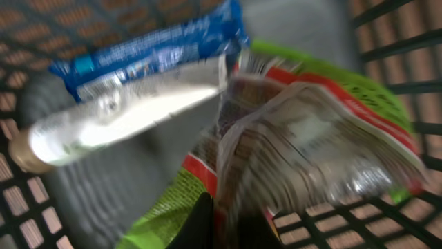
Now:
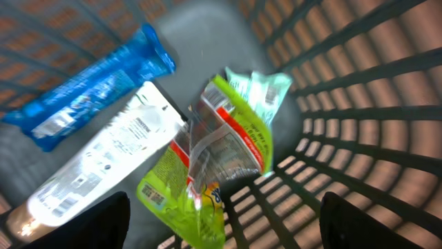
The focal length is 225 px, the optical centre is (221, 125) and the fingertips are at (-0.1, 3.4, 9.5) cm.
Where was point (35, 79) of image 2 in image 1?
[96, 32]
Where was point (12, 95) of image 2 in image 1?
[67, 44]
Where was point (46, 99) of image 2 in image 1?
[100, 56]
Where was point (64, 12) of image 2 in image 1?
out of view
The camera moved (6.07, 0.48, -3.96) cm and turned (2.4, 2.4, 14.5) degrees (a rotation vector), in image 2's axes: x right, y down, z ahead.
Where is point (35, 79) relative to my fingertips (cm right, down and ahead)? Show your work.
In image 1: (96, 32)
Lens distortion: small
Corrected for the turn = (96, 32) rotated by (-2.4, -2.4, -14.5) degrees = (67, 76)
Parallax in x = 67 - 35 = 32 px
Pixels from centre = 67 - 221 = -154 px
Depth = (focal length · move right - pixels from centre · move ahead) / parallax = (225 · 6.07 - (-154) · (-3.96)) / 32 = (1365.75 - 609.84) / 32 = 755.91 / 32 = 23.6 cm
Right of the camera ≈ -19.8 cm
Down from the camera ≈ -4.9 cm
Offset = (right, down, depth) - fingertips = (-19.8, -4.9, 23.6) - (-0.1, 3.4, 9.5) = (-19.7, -8.3, 14.1) cm
If I closed now, would that point be between the fingertips? no
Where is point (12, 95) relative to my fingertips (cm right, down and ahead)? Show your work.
In image 1: (67, 44)
Lens distortion: small
Corrected for the turn = (67, 44) rotated by (-2.4, -2.4, -14.5) degrees = (40, 95)
Parallax in x = 40 - 12 = 28 px
Pixels from centre = 40 - 221 = -181 px
Depth = (focal length · move right - pixels from centre · move ahead) / parallax = (225 · 6.07 - (-181) · (-3.96)) / 28 = (1365.75 - 716.76) / 28 = 648.99 / 28 = 23.2 cm
Right of the camera ≈ -21.8 cm
Down from the camera ≈ -3.1 cm
Offset = (right, down, depth) - fingertips = (-21.8, -3.1, 23.2) - (-0.1, 3.4, 9.5) = (-21.7, -6.5, 13.7) cm
If I closed now, would that point be between the fingertips? no
